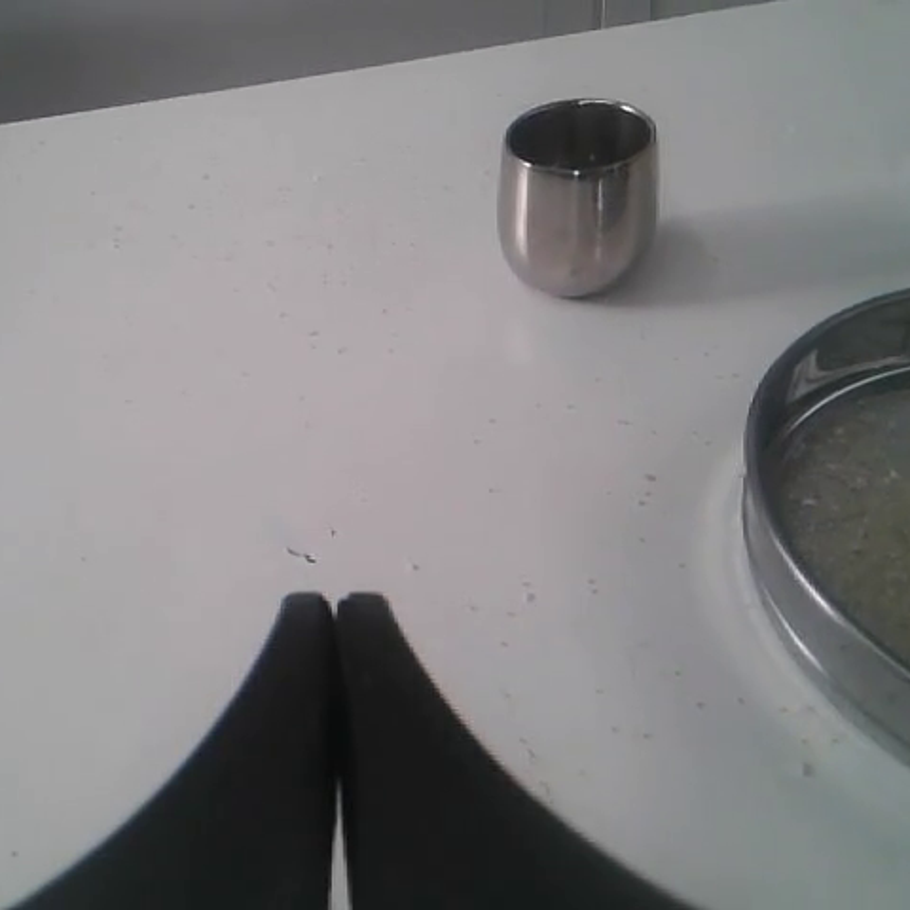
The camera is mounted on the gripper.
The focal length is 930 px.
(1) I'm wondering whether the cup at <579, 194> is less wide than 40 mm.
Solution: no
